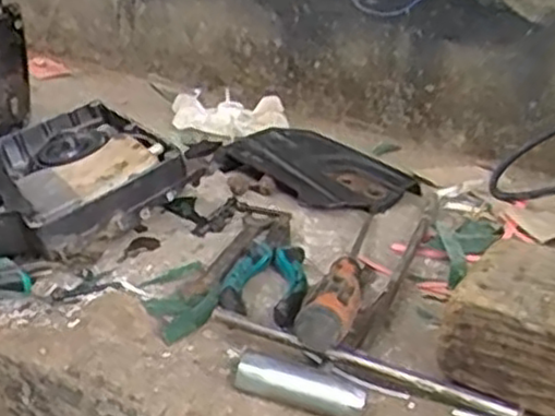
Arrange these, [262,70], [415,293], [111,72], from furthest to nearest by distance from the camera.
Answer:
1. [111,72]
2. [262,70]
3. [415,293]

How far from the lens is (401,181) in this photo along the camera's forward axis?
0.719 metres

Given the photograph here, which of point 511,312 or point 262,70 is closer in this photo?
point 511,312

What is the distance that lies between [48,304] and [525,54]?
0.530m

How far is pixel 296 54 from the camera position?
3.108 ft

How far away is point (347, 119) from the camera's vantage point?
0.924m

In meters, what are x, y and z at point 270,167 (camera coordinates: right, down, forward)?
(-0.006, -0.037, 0.727)

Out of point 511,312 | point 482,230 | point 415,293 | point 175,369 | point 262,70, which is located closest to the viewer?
point 511,312

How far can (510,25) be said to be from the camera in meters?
0.799

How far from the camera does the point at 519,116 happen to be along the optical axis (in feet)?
2.642

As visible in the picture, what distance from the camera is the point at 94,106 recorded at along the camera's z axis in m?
0.766

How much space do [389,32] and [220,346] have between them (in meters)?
0.504

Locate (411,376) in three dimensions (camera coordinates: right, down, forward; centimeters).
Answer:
(7.5, 9.4, 43.3)

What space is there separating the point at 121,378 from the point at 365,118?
54.9 centimetres

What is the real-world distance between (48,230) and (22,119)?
339 mm

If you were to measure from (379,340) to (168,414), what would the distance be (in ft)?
0.479

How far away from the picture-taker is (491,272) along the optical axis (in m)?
0.439

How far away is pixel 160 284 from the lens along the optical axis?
55.2 cm

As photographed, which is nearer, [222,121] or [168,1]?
[222,121]

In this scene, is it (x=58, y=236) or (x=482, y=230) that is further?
(x=482, y=230)

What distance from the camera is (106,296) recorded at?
529mm

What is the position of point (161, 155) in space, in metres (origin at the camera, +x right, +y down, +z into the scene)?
(-0.091, -0.041, 0.614)

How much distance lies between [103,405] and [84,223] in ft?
0.561
